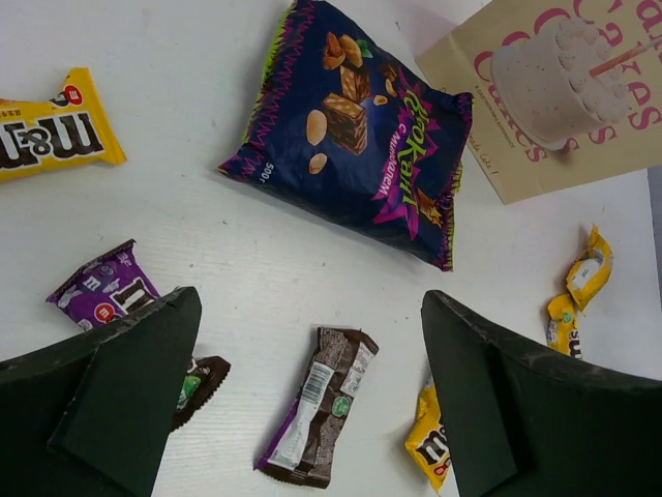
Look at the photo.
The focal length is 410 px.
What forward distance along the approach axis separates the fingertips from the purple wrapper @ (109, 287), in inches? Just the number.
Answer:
2.4
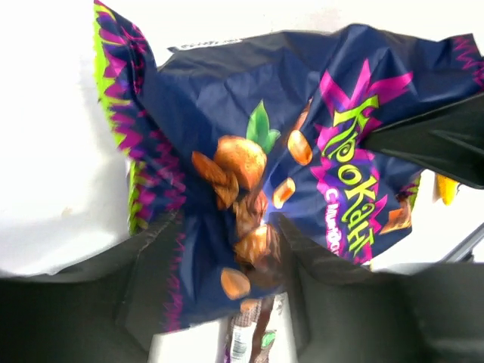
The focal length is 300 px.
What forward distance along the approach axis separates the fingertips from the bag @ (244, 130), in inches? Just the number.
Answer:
0.7
